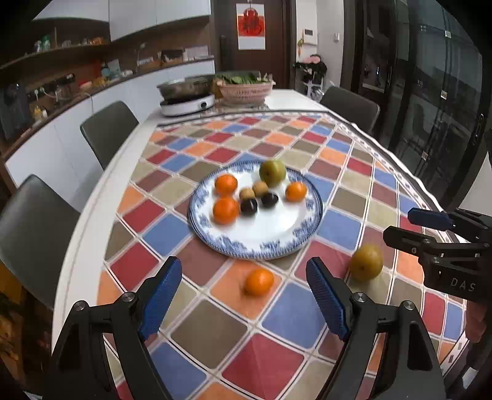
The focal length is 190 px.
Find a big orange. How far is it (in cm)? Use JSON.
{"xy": [226, 184], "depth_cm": 31.2}
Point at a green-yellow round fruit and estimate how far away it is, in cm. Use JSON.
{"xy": [366, 261], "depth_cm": 18.9}
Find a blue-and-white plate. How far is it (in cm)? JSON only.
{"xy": [275, 232], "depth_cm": 27.3}
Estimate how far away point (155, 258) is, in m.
0.25
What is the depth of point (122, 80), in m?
1.22
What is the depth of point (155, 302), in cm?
7.7
